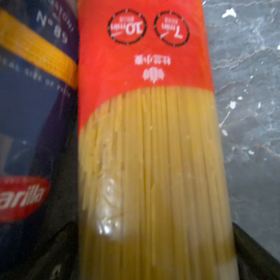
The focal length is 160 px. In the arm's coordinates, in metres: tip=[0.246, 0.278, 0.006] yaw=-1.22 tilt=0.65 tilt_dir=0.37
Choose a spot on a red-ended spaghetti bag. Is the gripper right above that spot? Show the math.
Red-ended spaghetti bag: at (150, 150)
Where the gripper would land: (150, 229)
Offset right in the image ≈ 0.001 m
Offset up in the image ≈ 0.040 m
Image right, in the arm's axes = (cos(yaw), sin(yaw)) = (cos(-1.22), sin(-1.22)) = (0.344, -0.939)
Image up, in the arm's axes = (-sin(yaw), cos(yaw)) = (0.939, 0.344)
Move = offset right × image right + offset up × image up = 0.001 × (0.344, -0.939) + 0.040 × (0.939, 0.344) = (0.038, 0.013) m
Target = tip + move = (0.246, 0.278) + (0.038, 0.013) = (0.284, 0.291) m
Distance to move = √(0.038² + 0.013²) = 0.040 m
Lined up (within 0.02 m)? 0.040 ≥ 0.02, so no
